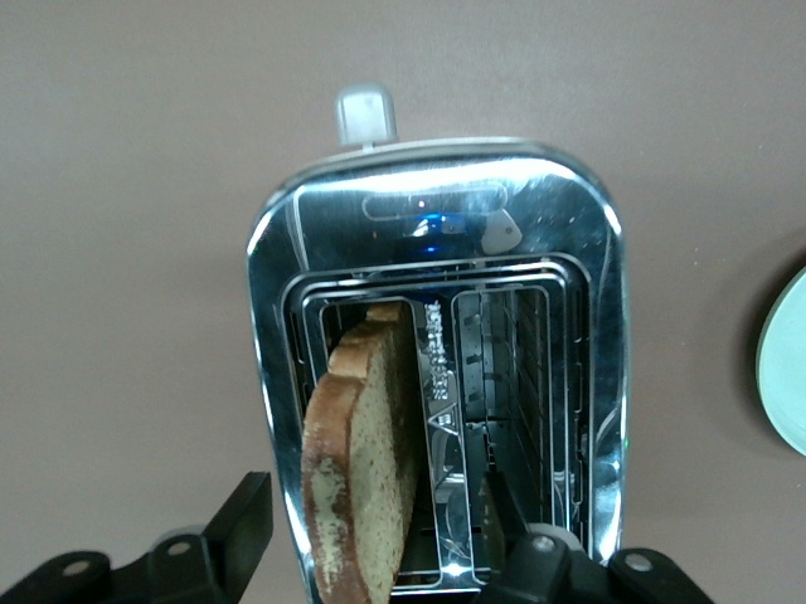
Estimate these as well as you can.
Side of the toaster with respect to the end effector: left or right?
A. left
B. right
B
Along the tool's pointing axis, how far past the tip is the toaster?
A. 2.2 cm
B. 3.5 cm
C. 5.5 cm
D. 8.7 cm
A
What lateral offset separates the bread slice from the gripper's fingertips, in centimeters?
Left 0.6 cm
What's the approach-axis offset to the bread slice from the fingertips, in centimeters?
1.4 cm
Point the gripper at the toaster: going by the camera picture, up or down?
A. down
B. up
B
